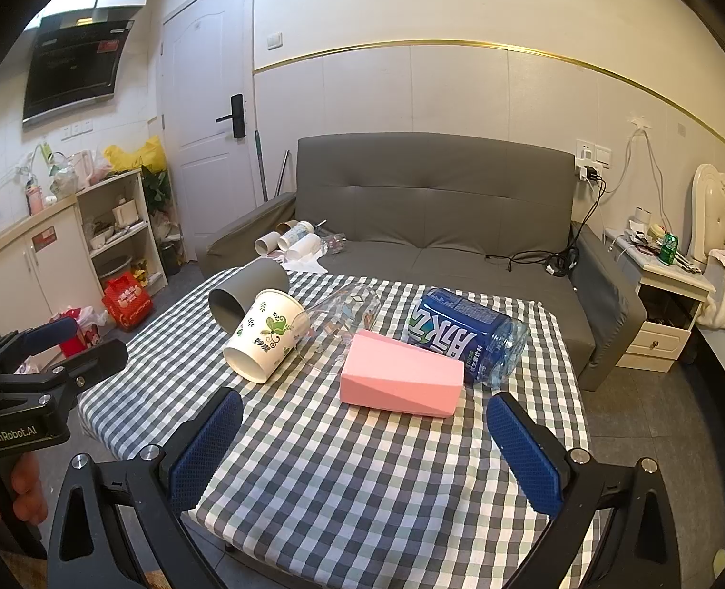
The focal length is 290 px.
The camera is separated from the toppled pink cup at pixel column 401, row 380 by 22.3 cm.
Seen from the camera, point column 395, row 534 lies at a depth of 15.1 cm.
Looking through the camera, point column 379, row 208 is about 115.0 cm away.
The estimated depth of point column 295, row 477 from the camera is 19.4 cm.
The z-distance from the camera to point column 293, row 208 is 131.2 cm.
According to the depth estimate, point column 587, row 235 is 83.8 cm from the camera.
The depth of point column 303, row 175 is 122.6 cm.
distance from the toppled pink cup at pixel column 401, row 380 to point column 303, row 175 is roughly 120.7 cm
